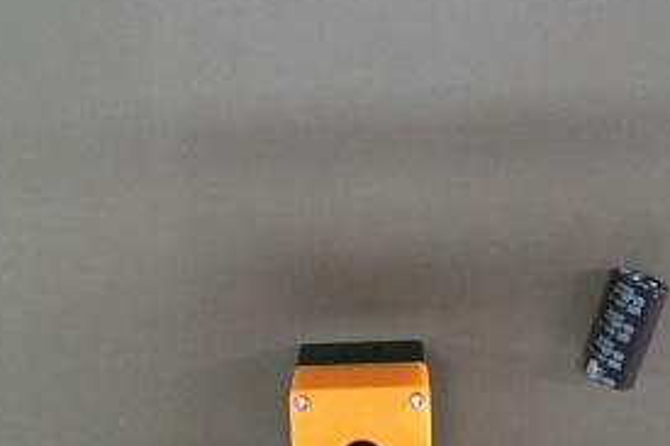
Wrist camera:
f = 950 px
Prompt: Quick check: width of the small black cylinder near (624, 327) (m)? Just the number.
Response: 0.033

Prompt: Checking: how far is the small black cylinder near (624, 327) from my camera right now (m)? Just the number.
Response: 0.512

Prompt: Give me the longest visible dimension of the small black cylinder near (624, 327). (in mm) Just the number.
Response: 66

